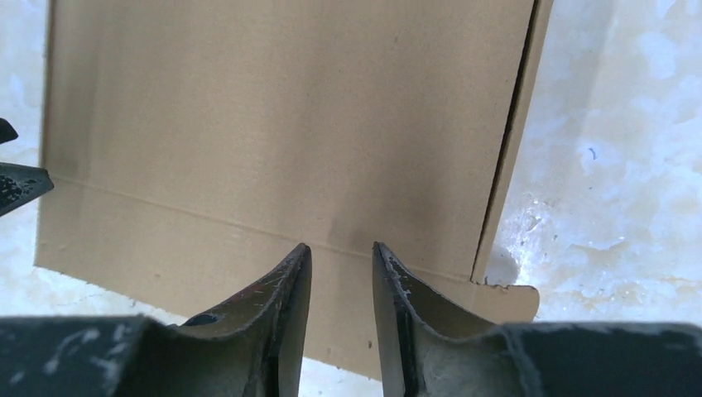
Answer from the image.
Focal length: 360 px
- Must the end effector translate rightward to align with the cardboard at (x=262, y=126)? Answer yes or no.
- no
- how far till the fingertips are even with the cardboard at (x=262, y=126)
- 6.0 cm
